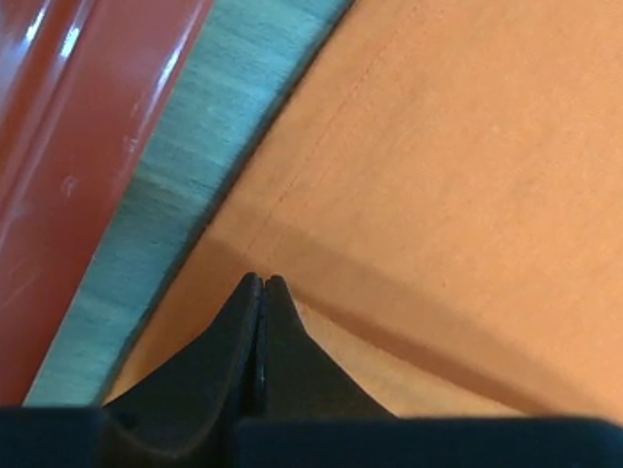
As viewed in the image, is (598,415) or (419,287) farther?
(598,415)

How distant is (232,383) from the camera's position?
8.9 centimetres

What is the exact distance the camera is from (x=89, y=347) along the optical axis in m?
0.181

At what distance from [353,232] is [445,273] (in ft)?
0.108

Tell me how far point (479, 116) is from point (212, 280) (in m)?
0.086

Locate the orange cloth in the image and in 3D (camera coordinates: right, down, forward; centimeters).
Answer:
(572, 72), at (7.4, -4.6, 19.9)

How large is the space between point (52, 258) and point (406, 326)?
0.132 metres

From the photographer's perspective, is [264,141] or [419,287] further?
[419,287]

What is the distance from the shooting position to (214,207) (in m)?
0.180

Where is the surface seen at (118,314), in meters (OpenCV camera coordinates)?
(-0.050, 0.021, 0.181)

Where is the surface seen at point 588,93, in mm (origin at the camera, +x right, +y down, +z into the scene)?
(80, -41, 202)

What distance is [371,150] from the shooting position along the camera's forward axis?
187 mm

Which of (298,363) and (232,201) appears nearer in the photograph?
(298,363)

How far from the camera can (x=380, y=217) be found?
19.4 centimetres

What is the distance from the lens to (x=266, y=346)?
0.103 metres

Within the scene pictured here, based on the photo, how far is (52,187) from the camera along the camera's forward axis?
9.1 cm

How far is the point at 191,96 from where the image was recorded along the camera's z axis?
17.0cm

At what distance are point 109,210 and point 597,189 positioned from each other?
16.5 centimetres
